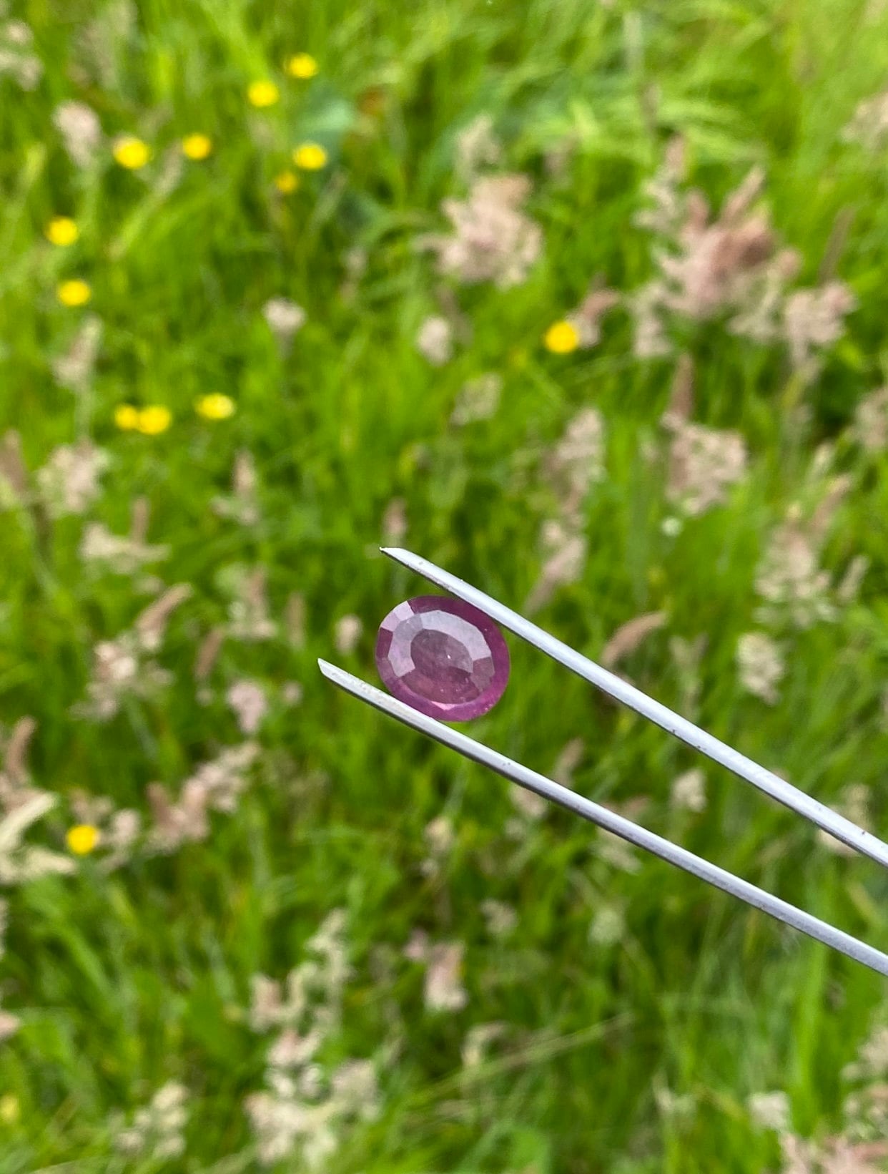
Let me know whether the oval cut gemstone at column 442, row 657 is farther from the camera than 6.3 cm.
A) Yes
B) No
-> A
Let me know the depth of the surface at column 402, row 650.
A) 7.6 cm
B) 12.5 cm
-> B
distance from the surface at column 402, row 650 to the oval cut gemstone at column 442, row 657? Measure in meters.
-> 0.003 m
